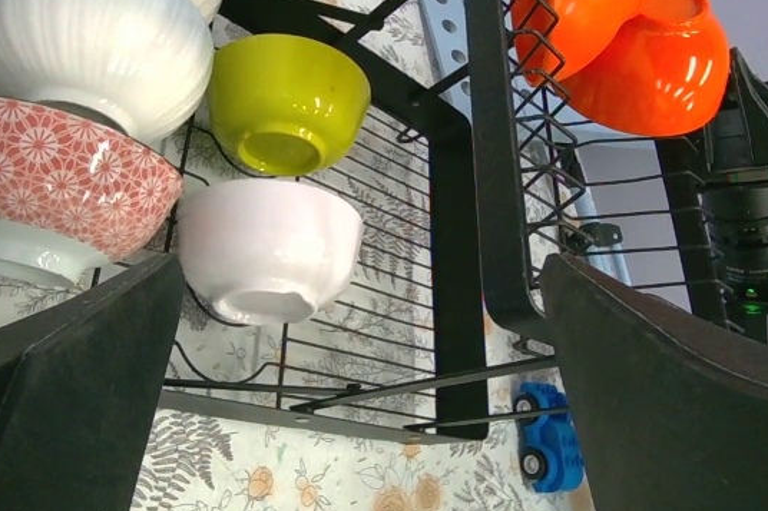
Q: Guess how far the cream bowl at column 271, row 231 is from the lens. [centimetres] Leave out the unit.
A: 32.2
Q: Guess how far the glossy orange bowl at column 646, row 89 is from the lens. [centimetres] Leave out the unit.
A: 35.3
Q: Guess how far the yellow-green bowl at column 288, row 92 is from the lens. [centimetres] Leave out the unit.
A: 37.2
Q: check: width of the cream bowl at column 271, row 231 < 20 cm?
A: Yes
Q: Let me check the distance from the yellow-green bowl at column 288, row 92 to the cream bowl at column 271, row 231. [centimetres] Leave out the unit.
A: 9.4
